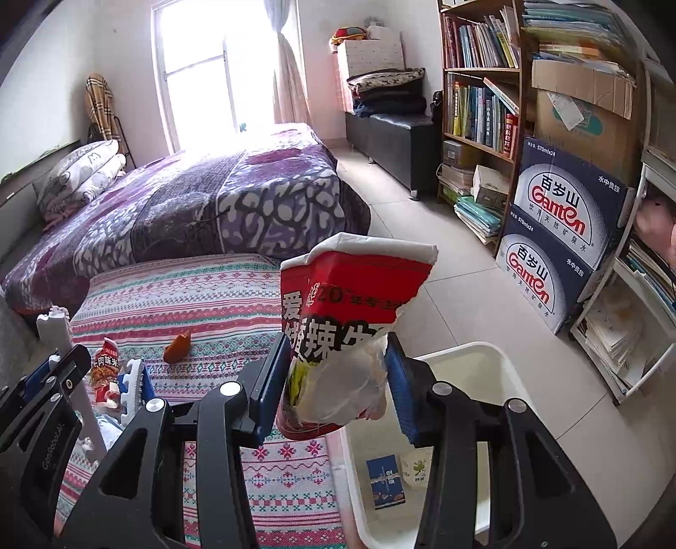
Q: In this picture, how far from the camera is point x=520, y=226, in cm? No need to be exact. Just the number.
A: 65
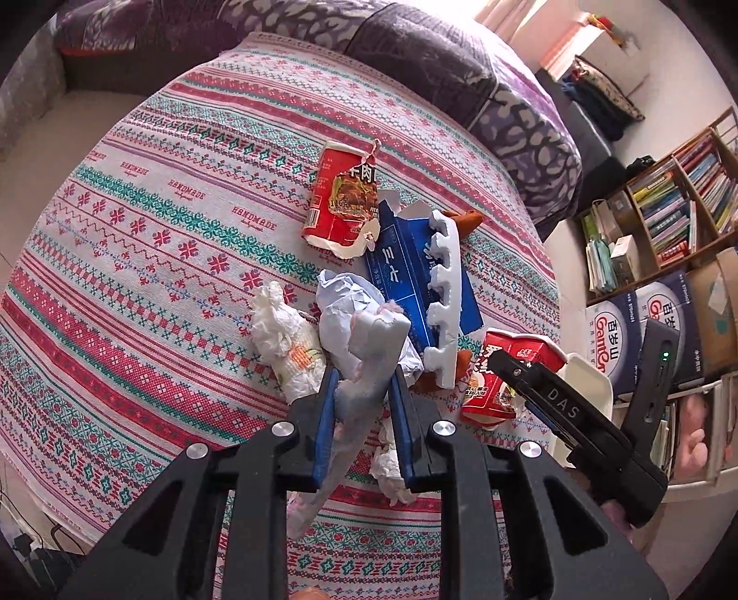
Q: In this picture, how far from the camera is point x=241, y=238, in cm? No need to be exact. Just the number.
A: 20
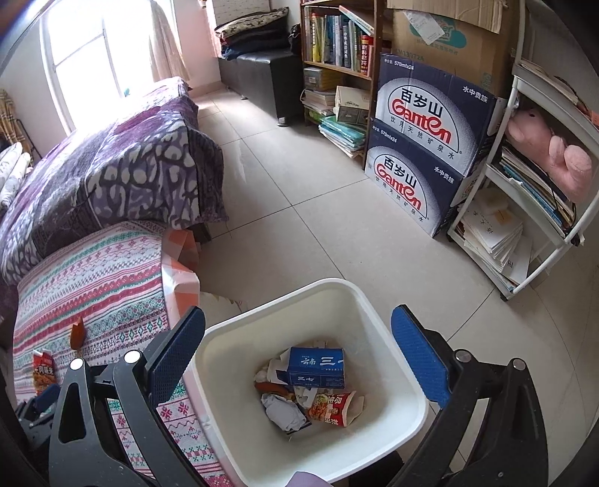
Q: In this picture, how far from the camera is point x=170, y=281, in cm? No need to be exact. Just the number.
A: 29
